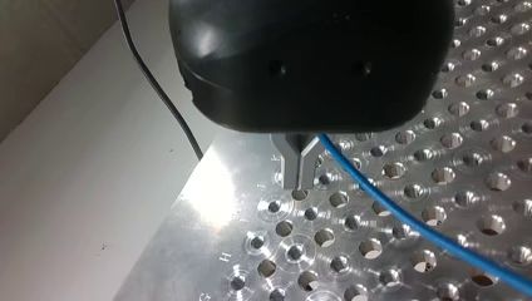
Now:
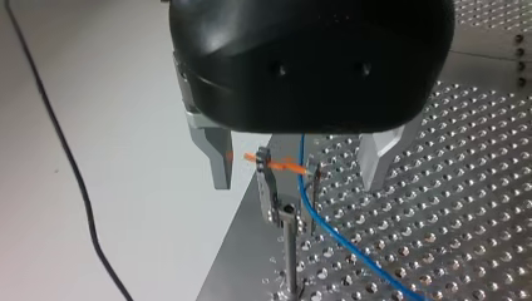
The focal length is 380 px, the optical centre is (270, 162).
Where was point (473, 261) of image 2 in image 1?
out of view
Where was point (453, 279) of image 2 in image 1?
out of view
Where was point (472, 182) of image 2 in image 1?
out of view
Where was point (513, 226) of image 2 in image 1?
out of view
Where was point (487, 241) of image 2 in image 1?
out of view
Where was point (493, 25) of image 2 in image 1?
out of view
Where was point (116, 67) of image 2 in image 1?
out of view
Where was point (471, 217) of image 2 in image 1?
out of view
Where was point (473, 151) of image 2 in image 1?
out of view
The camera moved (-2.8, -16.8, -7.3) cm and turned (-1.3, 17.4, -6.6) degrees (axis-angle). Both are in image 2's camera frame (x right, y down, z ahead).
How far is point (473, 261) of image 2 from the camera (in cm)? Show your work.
Same point in image 1: out of view, so can't triangulate
Estimated depth ≈ 31.6 cm
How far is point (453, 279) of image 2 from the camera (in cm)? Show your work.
Same point in image 1: out of view, so can't triangulate
Estimated depth ≈ 30.8 cm
